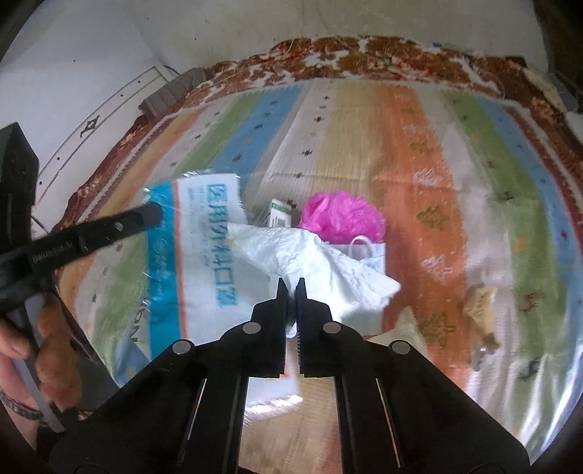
Q: Please report the distance between the lens and the spot at (461, 359).
(a) 14.0 cm (b) 7.4 cm (c) 3.9 cm
A: a
Q: Relative to the camera, is the spot at (278, 365) nearer than the spot at (243, 136)?
(a) Yes (b) No
A: a
Q: How far are the spot at (243, 136) and the spot at (461, 359) from each other?
(a) 85.6 cm (b) 53.3 cm
A: b
Q: Out of the spot at (196, 218) and the spot at (331, 105), which is closer in?
(a) the spot at (331, 105) (b) the spot at (196, 218)
A: b
Q: Check whether the distance from the camera to the spot at (213, 161) exceeds 20 cm.
(a) No (b) Yes
A: b
Q: Estimate depth: the spot at (296, 53).
(a) 37.4 cm (b) 18.7 cm (c) 150.0 cm (d) 74.9 cm
A: d
Q: Using depth, how far is the spot at (213, 161) from the spot at (331, 105)?
(a) 28.9 cm (b) 7.0 cm (c) 14.3 cm (d) 58.7 cm
A: a
